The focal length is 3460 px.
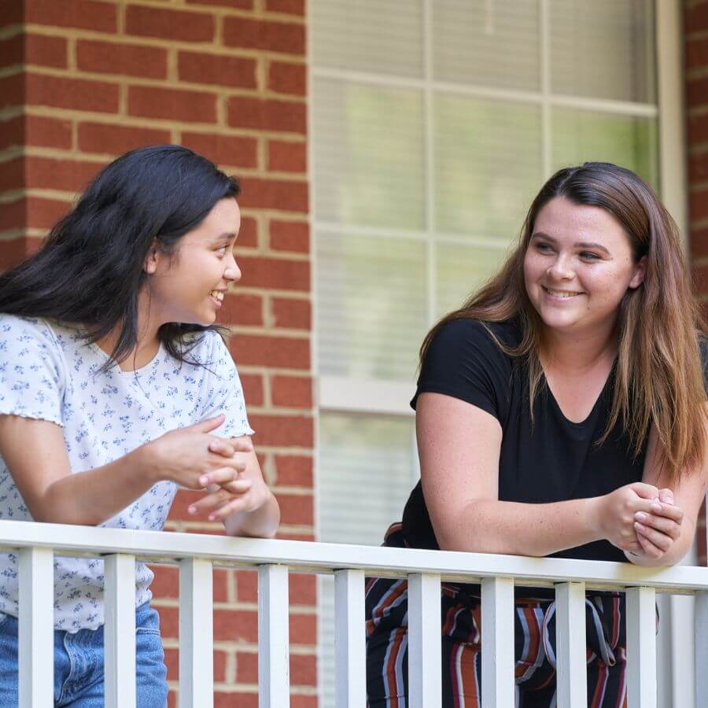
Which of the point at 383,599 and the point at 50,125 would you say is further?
the point at 50,125

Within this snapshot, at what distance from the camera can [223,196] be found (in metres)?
6.20

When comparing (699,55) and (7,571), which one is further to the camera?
(699,55)

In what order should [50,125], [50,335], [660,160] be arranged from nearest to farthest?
[50,335] < [50,125] < [660,160]

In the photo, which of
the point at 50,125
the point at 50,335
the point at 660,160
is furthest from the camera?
the point at 660,160

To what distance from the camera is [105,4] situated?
9.47 m

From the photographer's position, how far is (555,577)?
607 cm

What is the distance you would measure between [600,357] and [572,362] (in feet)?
0.27

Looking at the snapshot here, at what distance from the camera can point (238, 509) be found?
18.0ft

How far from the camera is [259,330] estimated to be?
9.62 m

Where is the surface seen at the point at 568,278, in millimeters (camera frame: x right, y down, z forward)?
(418, -148, 6734)

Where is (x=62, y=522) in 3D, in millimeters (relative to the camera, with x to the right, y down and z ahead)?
(-456, 264, 5402)

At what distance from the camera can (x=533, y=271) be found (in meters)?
6.83

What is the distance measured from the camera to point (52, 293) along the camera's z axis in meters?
5.88

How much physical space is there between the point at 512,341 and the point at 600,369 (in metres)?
0.21

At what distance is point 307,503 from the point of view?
31.7 feet

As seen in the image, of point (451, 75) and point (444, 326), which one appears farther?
point (451, 75)

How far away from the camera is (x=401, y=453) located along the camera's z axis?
1034cm

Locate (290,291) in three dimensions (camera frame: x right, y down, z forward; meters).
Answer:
(-0.18, -0.18, 9.72)

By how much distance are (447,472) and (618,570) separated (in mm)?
402

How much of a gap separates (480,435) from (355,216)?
158 inches

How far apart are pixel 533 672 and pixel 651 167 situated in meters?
4.73

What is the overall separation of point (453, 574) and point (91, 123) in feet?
12.0
